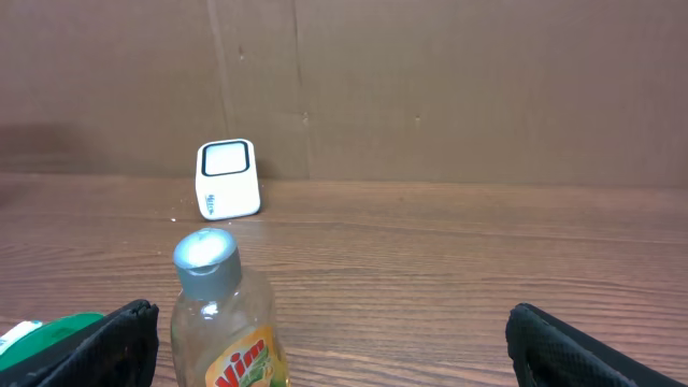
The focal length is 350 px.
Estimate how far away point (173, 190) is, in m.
0.637
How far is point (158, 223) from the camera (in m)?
0.530
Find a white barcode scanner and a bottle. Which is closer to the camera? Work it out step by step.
White barcode scanner: at (228, 194), depth: about 51.1 cm
Bottle: at (228, 353), depth: about 17.8 cm
Depths: 17.8 < 51.1
Answer: bottle
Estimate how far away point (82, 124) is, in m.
0.695
